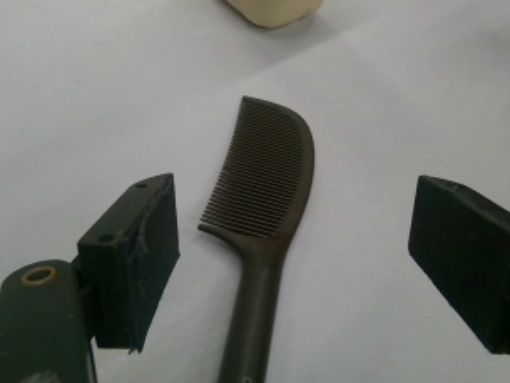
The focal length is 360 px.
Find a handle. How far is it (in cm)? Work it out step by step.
Location: (246, 353)
Edges: (231, 323), (271, 331)
Size in the image = sqrt((271 - 231)^2 + (331 - 323)^2) = 41 px
Physical size ≈ 1.7 cm
Depth = focal length * physical size / size in the image = 360 * 1.7 / 41 = 14.9 cm
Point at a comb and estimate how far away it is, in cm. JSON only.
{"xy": [256, 206], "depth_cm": 19.2}
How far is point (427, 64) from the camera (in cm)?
32.4
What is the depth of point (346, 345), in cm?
17.4
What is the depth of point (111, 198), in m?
0.18
